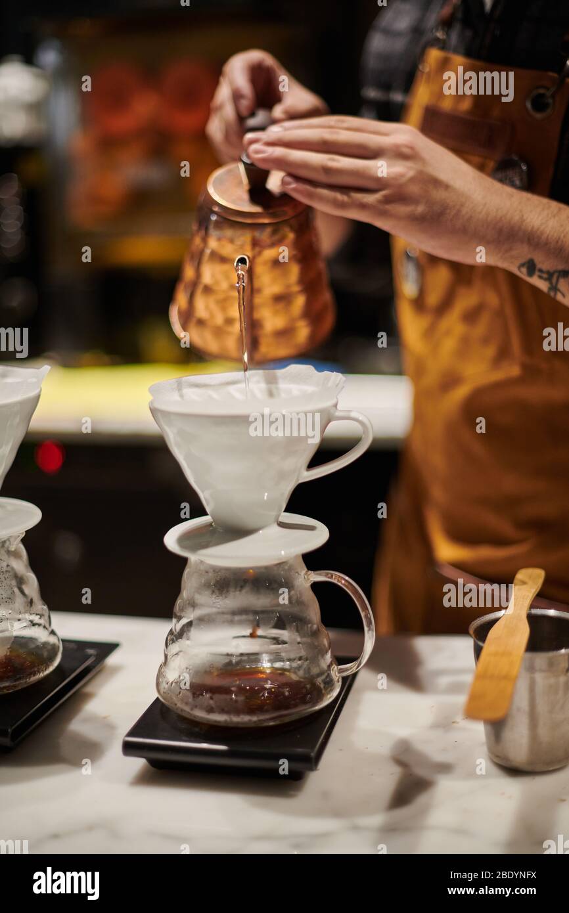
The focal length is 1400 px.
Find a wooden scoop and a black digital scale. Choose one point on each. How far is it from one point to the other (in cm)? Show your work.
Wooden scoop: at (503, 652), depth ≈ 82.9 cm
Black digital scale: at (236, 743), depth ≈ 84.3 cm
Difference in the image plane ≈ 16.9 cm
Depth difference = 84.3 - 82.9 = 1.4 cm
Distance = sqrt(difference in the image plane^2 + depth difference^2) = sqrt(16.9^2 + 1.4^2) = 17.0 cm
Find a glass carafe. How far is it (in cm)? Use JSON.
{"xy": [253, 645], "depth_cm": 86.3}
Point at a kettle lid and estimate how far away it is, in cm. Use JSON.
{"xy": [247, 196], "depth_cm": 99.3}
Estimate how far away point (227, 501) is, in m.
0.854
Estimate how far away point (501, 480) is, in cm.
124.0
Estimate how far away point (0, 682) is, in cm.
90.7
